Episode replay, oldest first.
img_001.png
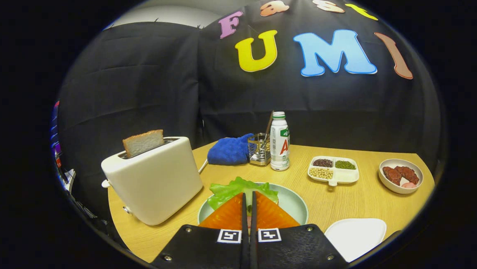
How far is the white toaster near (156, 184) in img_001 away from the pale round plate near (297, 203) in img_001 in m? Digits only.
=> 0.281
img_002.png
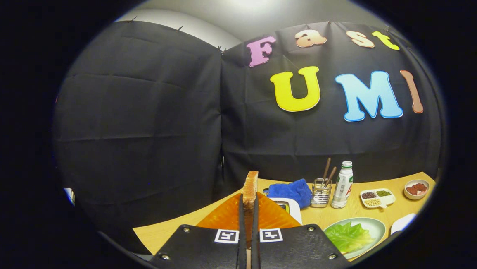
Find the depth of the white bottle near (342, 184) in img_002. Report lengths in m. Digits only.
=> 0.318
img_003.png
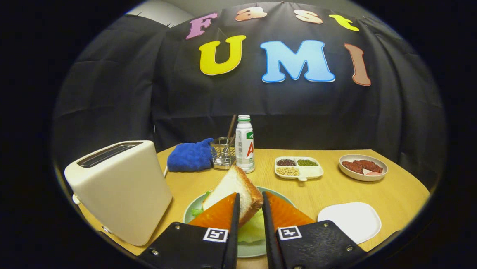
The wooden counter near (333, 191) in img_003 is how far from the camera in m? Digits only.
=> 0.258
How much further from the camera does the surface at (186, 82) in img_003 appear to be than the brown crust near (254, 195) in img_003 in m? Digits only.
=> 0.643
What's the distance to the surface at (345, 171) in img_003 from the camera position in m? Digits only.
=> 0.314
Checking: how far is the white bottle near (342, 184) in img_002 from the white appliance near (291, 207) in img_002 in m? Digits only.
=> 0.279
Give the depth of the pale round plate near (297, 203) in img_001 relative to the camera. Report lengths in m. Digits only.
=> 0.218
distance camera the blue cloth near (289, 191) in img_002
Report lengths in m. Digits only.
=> 0.458
